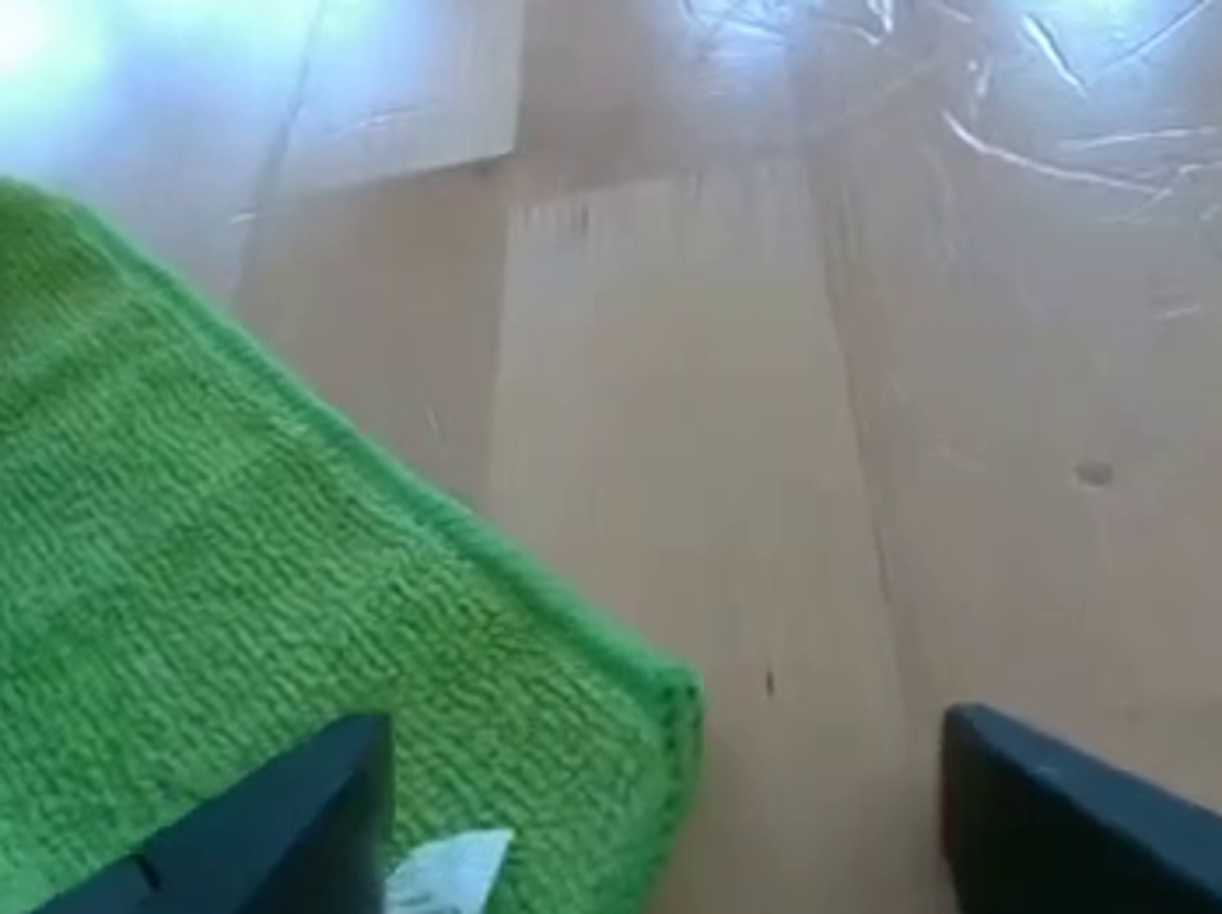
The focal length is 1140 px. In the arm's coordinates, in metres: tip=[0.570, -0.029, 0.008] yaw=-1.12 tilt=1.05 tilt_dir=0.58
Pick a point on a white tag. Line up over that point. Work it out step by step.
White tag: pixel (421, 912)
Where the gripper would land: (653, 777)
Error right in the picture ≈ -0.023 m
Error up in the picture ≈ -0.011 m
Picture right, in the arm's axes = (cos(yaw), sin(yaw)) = (cos(-1.12), sin(-1.12)) = (0.436, -0.900)
Picture up, in the arm's axes = (-sin(yaw), cos(yaw)) = (0.900, 0.436)
Move = error right × picture right + error up × picture up = -0.023 × (0.436, -0.900) + (-0.011) × (0.900, 0.436) = (-0.020, 0.016) m
New position = tip + move = (0.570, -0.029) + (-0.020, 0.016) = (0.550, -0.013) m
Distance to move = √((-0.020)² + 0.016²) = 0.026 m
Lined up before moving (within 0.02 m)? 0.026 ≥ 0.02, so no
